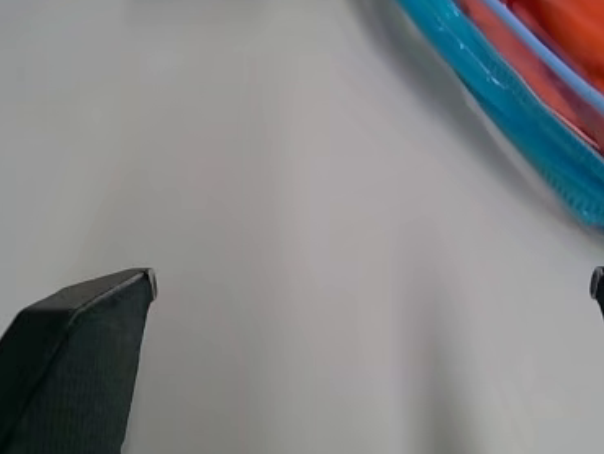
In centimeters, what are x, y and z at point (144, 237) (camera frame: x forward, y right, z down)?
(18.1, -4.4, 0.3)

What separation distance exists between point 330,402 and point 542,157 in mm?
97

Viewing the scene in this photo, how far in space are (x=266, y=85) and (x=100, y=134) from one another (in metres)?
0.056

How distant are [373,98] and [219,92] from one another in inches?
2.01

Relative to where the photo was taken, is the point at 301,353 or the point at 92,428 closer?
the point at 92,428

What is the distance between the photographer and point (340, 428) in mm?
149

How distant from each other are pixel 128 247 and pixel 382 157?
0.080 meters

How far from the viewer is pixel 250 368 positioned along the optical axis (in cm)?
15.8

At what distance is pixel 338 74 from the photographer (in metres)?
0.221

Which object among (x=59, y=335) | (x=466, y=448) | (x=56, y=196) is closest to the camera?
(x=59, y=335)

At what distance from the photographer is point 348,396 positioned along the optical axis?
6.06 inches

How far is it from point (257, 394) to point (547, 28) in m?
0.148

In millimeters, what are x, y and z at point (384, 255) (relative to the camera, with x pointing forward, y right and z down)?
(178, 23, 8)

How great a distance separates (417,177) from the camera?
0.637ft

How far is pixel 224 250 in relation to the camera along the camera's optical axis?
0.179m

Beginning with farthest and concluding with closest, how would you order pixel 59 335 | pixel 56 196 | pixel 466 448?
pixel 56 196, pixel 466 448, pixel 59 335

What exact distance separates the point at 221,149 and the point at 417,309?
0.079 metres

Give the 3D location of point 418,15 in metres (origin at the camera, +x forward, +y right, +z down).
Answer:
(0.209, 0.038, -0.069)

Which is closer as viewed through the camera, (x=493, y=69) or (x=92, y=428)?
(x=92, y=428)

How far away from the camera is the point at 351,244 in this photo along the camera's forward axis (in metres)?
0.180

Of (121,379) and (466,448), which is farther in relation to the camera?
(466,448)

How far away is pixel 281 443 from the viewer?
0.483 feet

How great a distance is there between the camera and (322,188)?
192mm
